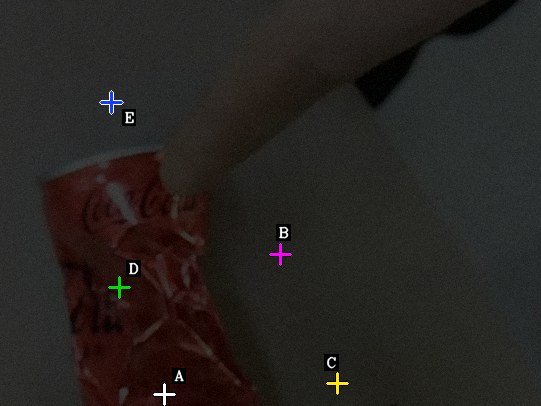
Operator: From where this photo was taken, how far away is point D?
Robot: Approximately 14.5 centimeters
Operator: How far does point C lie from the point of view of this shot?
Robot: Approximately 18.4 centimeters
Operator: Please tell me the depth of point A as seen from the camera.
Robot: Approximately 14.1 centimeters
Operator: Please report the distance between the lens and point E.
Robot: Approximately 19.0 centimeters
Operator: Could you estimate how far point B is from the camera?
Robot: Approximately 18.8 centimeters
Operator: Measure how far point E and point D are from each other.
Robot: Approximately 7.4 centimeters
